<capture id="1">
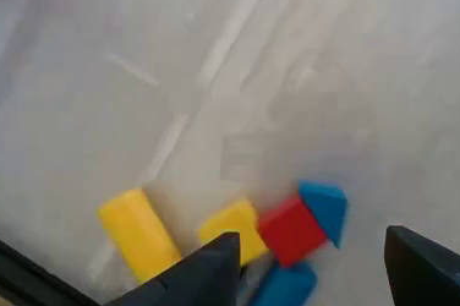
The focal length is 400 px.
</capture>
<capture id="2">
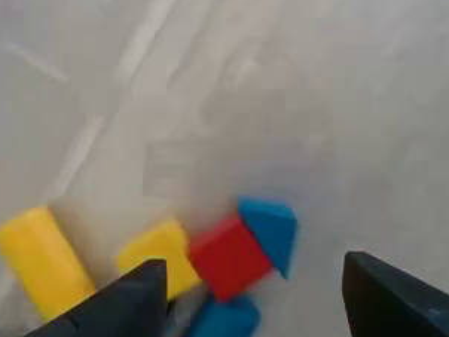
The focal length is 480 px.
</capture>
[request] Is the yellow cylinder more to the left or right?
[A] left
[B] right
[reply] [A] left
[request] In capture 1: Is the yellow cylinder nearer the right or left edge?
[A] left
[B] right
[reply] [A] left
